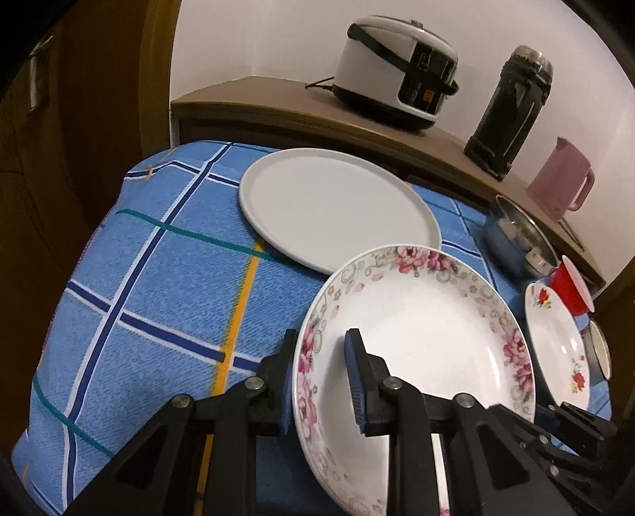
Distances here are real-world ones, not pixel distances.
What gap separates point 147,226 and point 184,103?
9.41 inches

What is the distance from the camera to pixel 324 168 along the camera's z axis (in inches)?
10.23

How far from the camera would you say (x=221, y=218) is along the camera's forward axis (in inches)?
6.95

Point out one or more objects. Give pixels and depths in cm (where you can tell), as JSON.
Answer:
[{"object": "pink-flowered plate", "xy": [421, 337], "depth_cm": 14.4}, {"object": "plain white plate", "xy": [337, 206], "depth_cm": 22.1}, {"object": "pink jug", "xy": [563, 187]}, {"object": "dark flask", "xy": [512, 114]}, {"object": "blue checked tablecloth", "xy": [158, 278], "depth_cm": 13.1}, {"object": "rice cooker", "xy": [397, 95], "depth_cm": 28.8}]

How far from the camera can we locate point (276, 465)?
0.087 meters

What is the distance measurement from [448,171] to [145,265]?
390mm

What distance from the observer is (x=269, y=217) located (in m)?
0.188

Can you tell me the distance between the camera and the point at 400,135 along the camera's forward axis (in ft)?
1.034

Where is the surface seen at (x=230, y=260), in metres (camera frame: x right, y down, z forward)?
(-0.060, -0.009, 0.156)

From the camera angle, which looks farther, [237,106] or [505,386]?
[237,106]

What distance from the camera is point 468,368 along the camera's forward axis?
0.452 ft

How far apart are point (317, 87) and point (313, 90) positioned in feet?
0.258

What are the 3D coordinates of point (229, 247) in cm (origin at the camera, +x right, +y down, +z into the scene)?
(-6.3, -1.8, 16.2)

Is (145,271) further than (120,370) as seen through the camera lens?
Yes

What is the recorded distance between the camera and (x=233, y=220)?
0.586ft

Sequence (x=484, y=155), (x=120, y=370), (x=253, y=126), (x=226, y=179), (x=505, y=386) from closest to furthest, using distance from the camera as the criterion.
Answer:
(x=120, y=370)
(x=505, y=386)
(x=226, y=179)
(x=253, y=126)
(x=484, y=155)

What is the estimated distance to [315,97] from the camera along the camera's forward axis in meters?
0.376

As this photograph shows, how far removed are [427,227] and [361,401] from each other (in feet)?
0.695
